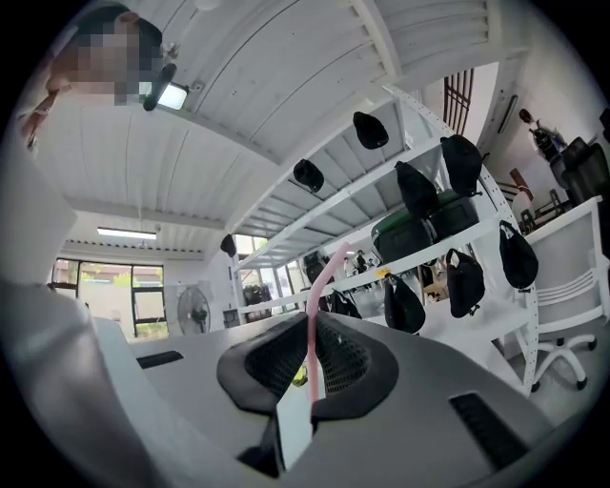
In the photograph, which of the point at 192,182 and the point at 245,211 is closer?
the point at 192,182

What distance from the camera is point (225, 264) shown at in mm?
4344

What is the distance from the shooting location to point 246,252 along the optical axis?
4.865 meters

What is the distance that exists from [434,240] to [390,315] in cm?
43.7

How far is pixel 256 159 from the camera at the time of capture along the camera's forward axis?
165.7 centimetres

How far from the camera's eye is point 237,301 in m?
1.287

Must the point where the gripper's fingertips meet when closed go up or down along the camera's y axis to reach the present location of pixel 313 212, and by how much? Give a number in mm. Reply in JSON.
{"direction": "up", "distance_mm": 230}

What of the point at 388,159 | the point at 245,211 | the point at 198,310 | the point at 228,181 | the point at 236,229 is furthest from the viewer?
the point at 245,211

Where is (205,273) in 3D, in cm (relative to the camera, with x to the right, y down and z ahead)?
(-315.3, 91.1, 375.0)

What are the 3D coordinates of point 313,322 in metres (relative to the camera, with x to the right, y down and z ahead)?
(0.002, 0.060, 0.101)

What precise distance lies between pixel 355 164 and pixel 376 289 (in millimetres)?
4338

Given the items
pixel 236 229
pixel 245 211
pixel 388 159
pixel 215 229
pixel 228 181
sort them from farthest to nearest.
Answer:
1. pixel 215 229
2. pixel 245 211
3. pixel 228 181
4. pixel 236 229
5. pixel 388 159

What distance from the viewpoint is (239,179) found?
6.734 ft

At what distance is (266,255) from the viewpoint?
1.282 meters

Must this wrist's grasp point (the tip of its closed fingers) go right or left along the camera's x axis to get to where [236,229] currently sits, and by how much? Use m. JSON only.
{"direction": "left", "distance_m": 0.788}

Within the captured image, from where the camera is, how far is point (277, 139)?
165.4 centimetres

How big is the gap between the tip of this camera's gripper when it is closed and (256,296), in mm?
5042

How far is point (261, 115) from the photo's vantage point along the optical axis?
1.293 meters

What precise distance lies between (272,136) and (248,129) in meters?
0.320

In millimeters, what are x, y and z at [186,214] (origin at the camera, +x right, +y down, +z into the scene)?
(-2424, -549, 2295)

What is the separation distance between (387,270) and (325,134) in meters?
1.687

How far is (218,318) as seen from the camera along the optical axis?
3.433m

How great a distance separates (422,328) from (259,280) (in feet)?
15.987

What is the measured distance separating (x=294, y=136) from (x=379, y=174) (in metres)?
1.632

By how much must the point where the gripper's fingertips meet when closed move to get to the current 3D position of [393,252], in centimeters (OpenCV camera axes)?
(42.0, -0.7, 55.2)

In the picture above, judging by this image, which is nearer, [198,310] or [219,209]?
[198,310]

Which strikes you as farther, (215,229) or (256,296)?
(256,296)
